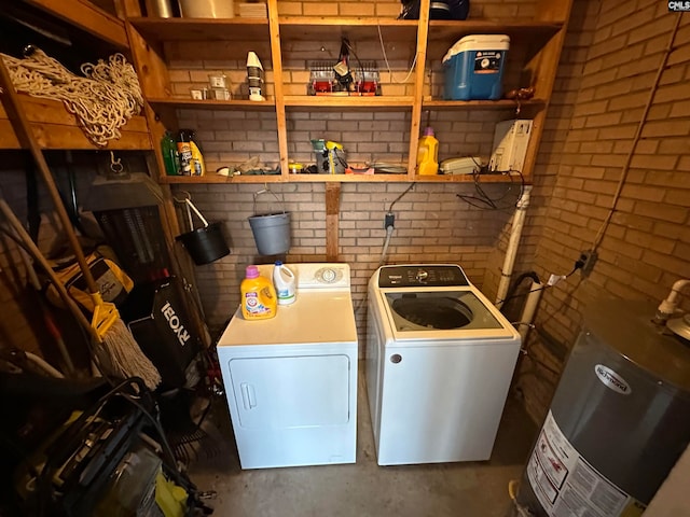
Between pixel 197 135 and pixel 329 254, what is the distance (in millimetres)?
1104

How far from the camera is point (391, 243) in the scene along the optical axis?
2.04m

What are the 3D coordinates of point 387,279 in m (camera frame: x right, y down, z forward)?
(0.27, 0.13, 1.80)

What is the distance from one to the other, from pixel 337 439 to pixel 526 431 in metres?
1.23

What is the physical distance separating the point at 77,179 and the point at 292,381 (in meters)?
1.45

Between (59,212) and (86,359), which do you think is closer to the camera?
(59,212)

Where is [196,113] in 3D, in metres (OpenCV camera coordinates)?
(-0.88, -0.86, 1.69)

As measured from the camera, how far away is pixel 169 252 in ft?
5.46

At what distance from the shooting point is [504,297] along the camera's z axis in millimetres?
1867

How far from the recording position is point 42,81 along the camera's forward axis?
40.9 inches

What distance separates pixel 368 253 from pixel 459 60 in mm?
1210

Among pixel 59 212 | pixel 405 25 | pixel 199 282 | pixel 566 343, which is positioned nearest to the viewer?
pixel 59 212

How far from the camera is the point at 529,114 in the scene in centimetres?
154

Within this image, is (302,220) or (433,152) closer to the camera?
(433,152)

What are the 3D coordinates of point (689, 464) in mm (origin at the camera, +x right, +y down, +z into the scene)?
(712, 427, 592)

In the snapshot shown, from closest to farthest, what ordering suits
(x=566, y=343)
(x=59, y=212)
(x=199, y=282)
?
(x=59, y=212) → (x=566, y=343) → (x=199, y=282)

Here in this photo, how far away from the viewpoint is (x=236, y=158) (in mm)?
1777

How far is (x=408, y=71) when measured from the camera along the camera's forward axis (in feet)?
5.38

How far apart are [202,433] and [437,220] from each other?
6.60 feet

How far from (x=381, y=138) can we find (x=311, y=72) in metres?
0.54

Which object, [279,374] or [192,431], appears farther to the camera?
[192,431]

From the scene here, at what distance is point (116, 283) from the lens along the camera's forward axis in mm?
1301

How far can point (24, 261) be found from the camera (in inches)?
43.6
